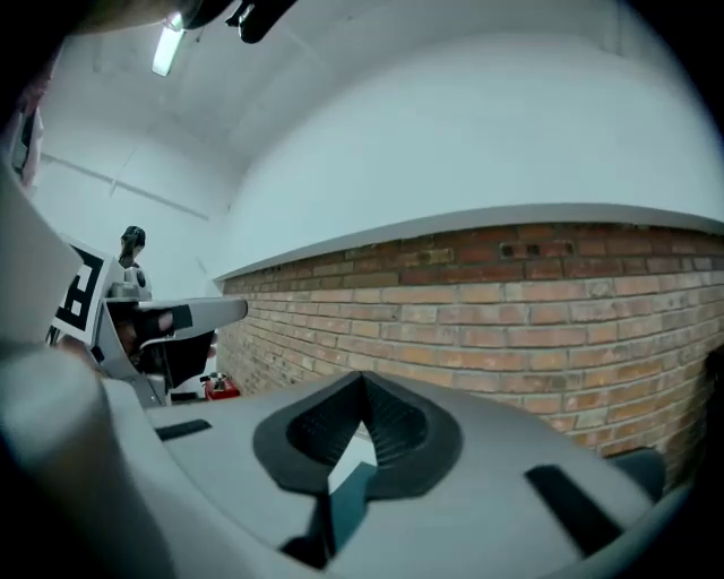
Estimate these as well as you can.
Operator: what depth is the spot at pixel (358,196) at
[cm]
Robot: 52.1 centimeters.
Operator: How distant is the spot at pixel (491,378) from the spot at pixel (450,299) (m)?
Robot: 0.240 meters.
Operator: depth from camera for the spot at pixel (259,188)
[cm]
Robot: 116.5 centimeters.
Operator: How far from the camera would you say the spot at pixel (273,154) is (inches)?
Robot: 49.5 inches.
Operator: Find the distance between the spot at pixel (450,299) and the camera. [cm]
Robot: 44.6 centimeters.
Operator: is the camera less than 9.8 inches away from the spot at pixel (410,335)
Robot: No.
